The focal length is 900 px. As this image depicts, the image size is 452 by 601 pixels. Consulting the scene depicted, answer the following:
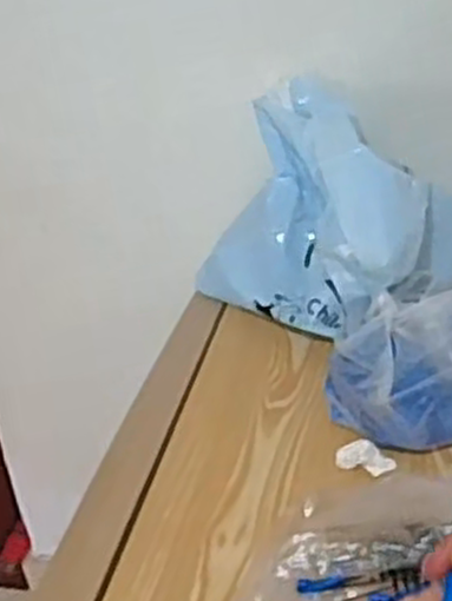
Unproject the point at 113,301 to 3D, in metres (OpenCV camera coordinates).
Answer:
(-0.179, 0.000, 1.447)

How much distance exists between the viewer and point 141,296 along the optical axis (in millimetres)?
1437

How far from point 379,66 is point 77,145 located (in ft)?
1.53

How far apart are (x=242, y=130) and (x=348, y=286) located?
45.8 cm

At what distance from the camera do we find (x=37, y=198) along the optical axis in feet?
4.52

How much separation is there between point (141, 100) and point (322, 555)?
2.786 feet

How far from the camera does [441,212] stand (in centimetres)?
98.5

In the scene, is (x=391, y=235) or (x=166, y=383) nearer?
(x=391, y=235)

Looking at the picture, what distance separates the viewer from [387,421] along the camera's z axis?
81.0 cm

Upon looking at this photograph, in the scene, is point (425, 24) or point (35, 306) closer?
point (425, 24)

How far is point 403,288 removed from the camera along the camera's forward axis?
2.906 feet

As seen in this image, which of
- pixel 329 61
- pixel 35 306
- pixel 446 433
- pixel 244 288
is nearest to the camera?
pixel 446 433

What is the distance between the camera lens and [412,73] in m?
1.14

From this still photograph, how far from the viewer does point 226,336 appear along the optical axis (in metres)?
1.06

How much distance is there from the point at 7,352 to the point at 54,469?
0.710ft

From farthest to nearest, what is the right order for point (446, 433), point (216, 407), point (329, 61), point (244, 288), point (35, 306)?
point (35, 306), point (329, 61), point (244, 288), point (216, 407), point (446, 433)

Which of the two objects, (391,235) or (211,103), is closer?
(391,235)

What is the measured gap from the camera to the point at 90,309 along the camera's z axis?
4.785 feet

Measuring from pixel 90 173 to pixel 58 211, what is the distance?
0.08 meters

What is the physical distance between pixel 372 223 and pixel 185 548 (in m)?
0.34

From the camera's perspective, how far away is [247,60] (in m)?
1.20

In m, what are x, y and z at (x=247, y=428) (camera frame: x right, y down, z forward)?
(0.022, 0.126, 0.909)

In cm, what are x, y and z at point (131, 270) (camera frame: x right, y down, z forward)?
(-14.9, -4.8, 142.3)
